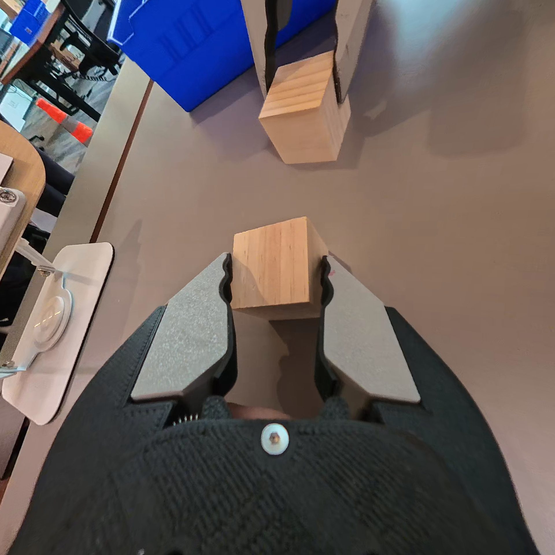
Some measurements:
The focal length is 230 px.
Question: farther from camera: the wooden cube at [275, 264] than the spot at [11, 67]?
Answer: No.

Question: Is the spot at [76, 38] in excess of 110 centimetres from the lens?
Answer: Yes.

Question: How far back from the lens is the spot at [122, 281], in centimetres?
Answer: Approximately 28.5 centimetres.

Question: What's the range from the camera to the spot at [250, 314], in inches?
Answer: Approximately 5.8 inches.

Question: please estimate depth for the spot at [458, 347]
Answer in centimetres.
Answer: Approximately 12.5 centimetres.

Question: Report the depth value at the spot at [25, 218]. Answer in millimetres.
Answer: Approximately 221 millimetres.

